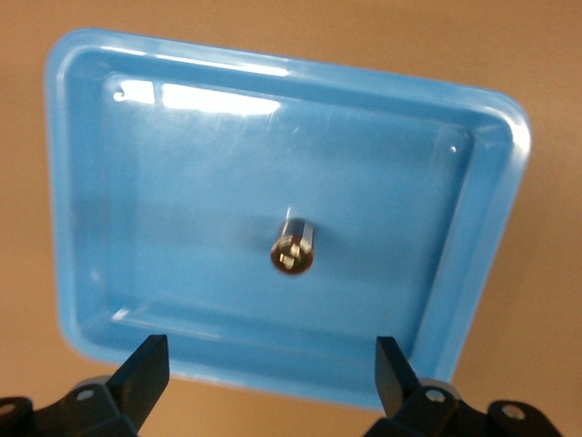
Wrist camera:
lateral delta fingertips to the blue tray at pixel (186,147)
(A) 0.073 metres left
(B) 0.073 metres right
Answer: A
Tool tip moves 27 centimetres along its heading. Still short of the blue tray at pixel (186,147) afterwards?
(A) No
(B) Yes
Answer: A
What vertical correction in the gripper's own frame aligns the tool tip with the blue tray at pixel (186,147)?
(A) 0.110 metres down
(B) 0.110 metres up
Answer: B
